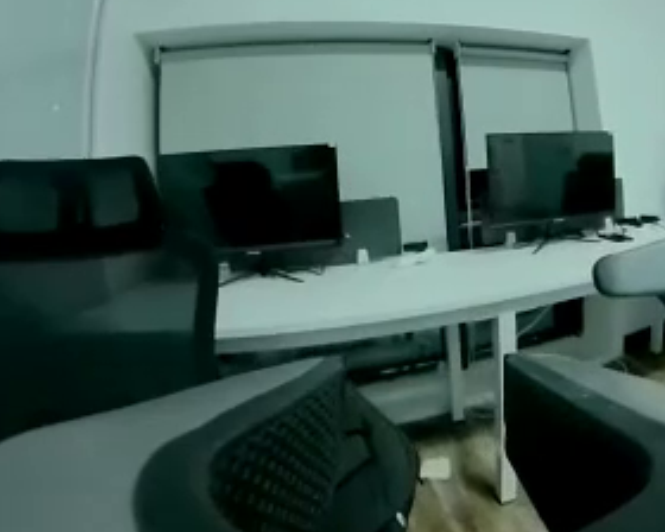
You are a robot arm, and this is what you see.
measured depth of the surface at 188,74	1.6 m.
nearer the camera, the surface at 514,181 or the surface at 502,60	The surface at 514,181.
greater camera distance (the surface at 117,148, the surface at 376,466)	The surface at 117,148.
